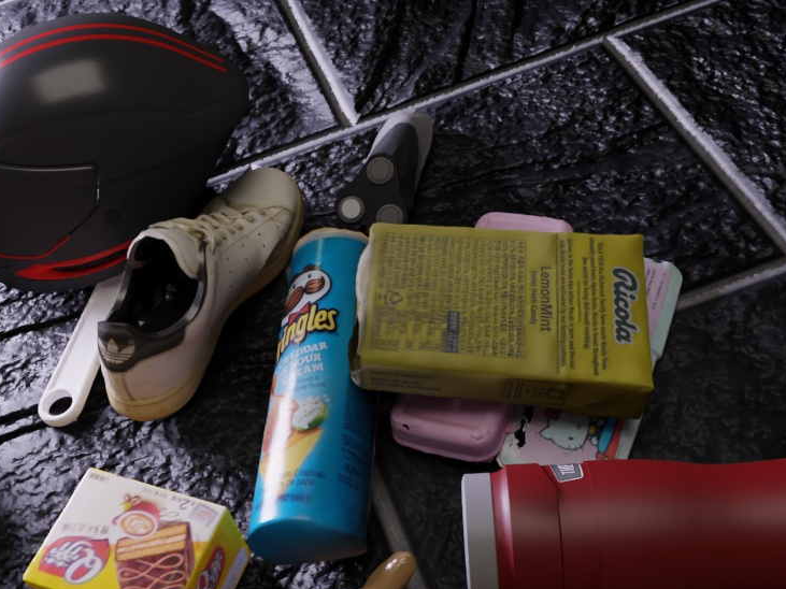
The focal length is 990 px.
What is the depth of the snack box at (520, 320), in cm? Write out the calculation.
Opposite edges: (358, 314), (649, 330)
Physical size across the view ~ 18.3 cm
Size in pixels = sqrt((649 - 358)**2 + (330 - 314)**2) = 291 px
Depth = focal length * physical size / size in pixels = 990 * 18.3 / 291 = 62.3 cm
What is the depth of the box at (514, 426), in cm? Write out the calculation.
Opposite edges: (563, 220), (484, 463)
Physical size across the view ~ 17.0 cm
Size in pixels = sqrt((563 - 484)**2 + (463 - 220)**2) = 256 px
Depth = focal length * physical size / size in pixels = 990 * 17.0 / 256 = 65.7 cm
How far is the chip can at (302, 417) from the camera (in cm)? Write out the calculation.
Opposite edges: (330, 228), (304, 563)
Physical size across the view ~ 22.0 cm
Size in pixels = sqrt((330 - 304)**2 + (563 - 228)**2) = 336 px
Depth = focal length * physical size / size in pixels = 990 * 22.0 / 336 = 64.8 cm
